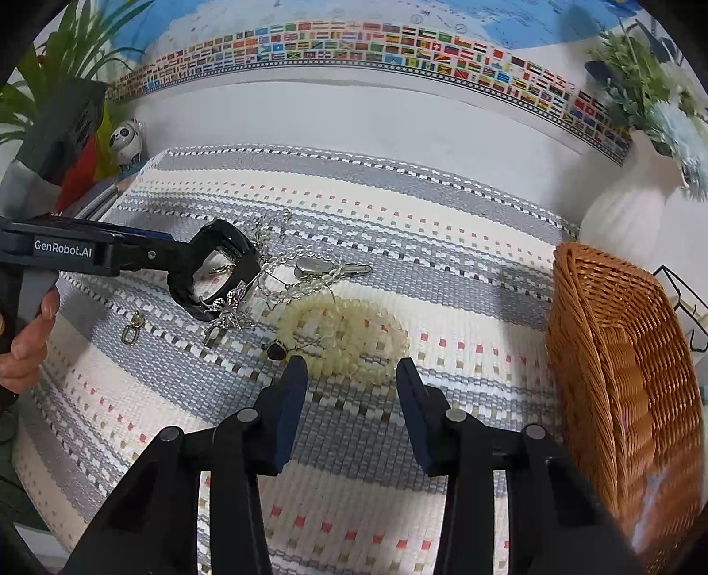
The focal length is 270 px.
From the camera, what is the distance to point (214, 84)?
0.823ft

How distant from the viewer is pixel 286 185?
0.862 ft

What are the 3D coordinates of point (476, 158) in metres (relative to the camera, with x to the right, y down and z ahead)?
(0.143, -0.158, 0.264)

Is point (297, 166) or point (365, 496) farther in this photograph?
point (297, 166)

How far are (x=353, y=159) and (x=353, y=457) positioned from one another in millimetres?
292

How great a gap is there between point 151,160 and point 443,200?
1.413ft

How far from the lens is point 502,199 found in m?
0.268

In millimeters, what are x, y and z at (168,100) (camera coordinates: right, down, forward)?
(-294, -308, 271)

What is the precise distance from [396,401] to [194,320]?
0.143 m

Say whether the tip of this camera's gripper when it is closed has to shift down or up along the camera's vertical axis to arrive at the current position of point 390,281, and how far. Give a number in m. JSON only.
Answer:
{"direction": "up", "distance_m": 0.046}

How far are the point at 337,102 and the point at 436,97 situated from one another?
0.365 ft

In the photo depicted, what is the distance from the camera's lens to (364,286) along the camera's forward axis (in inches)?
7.57

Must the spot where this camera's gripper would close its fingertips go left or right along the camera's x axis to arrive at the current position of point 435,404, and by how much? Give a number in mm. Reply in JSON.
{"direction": "right", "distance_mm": 26}

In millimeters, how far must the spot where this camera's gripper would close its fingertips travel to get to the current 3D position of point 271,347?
49

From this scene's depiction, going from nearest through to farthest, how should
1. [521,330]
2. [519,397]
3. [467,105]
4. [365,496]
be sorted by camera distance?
[365,496], [519,397], [521,330], [467,105]

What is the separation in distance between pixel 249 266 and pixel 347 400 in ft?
0.336

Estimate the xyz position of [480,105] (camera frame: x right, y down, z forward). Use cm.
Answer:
(13.6, -20.3, 21.6)

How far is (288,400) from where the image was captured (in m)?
0.083

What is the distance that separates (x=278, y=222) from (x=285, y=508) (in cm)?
21.8

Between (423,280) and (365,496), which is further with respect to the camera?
(423,280)

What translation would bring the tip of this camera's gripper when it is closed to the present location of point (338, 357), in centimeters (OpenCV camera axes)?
(-1.0, 0.0, 2.7)

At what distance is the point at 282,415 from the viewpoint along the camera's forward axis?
7.5 centimetres

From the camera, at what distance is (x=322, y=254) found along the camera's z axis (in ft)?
0.688

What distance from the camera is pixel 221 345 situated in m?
0.156

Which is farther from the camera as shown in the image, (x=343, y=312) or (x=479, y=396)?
(x=343, y=312)

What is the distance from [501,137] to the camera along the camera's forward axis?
23.4cm

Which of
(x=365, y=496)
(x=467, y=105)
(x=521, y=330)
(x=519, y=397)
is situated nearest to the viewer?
(x=365, y=496)
